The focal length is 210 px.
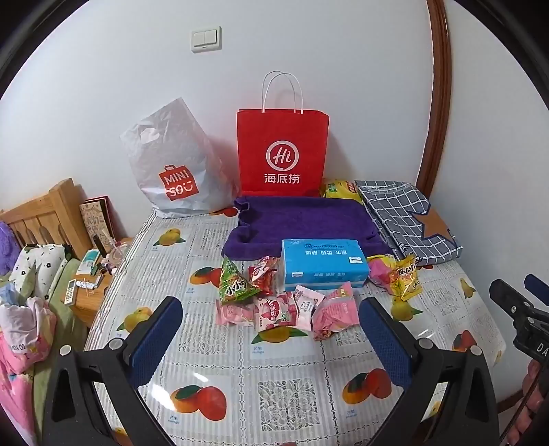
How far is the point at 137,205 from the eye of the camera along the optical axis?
69.1 cm

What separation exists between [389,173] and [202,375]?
32.18 inches

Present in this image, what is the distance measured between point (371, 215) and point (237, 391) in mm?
539

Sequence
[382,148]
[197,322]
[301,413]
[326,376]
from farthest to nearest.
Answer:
1. [382,148]
2. [197,322]
3. [326,376]
4. [301,413]

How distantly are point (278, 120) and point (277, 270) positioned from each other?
347 millimetres

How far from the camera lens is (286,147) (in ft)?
1.632

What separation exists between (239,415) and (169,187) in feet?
1.709

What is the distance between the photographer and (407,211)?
1.823 ft

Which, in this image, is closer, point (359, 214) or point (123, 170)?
point (359, 214)

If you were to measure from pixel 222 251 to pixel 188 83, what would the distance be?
501mm

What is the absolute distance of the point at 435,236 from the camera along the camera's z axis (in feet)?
1.536

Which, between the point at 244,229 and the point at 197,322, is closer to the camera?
the point at 197,322

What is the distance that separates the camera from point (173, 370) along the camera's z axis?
245 millimetres

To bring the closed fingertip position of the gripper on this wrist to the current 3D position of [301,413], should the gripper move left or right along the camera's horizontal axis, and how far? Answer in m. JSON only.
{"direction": "right", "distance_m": 0.040}

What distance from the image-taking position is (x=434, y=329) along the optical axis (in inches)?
11.21

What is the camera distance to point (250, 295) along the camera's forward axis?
0.333 metres

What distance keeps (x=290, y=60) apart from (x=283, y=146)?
11.19 inches

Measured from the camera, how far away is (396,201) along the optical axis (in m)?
0.581

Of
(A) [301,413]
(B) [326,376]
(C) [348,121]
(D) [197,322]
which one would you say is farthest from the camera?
(C) [348,121]

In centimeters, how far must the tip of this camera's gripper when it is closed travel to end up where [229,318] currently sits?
20.5

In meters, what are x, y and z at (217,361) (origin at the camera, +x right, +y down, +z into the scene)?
(-0.079, 0.180, 0.264)

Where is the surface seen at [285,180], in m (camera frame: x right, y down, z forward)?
(0.038, -0.156, 0.557)

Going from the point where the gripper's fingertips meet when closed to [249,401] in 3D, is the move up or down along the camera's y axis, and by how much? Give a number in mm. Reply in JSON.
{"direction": "down", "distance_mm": 184}

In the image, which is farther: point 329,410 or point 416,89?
point 416,89

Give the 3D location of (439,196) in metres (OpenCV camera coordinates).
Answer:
(0.643, -0.162, 0.605)

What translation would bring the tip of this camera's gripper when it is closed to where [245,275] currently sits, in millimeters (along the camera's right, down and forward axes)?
(-49, 37, 275)

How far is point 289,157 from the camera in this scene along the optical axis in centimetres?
51.4
